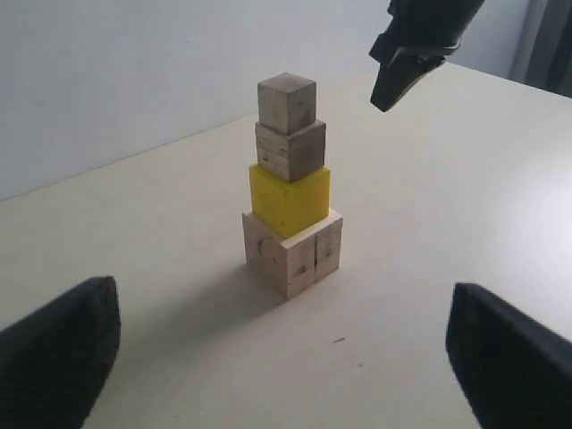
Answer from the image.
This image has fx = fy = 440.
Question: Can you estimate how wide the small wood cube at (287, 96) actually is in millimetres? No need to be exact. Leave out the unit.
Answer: 53

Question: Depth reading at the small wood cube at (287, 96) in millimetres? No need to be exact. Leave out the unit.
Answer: 379

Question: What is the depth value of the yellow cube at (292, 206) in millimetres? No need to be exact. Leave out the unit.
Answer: 427

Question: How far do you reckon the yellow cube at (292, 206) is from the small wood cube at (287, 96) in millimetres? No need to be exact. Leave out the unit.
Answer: 108

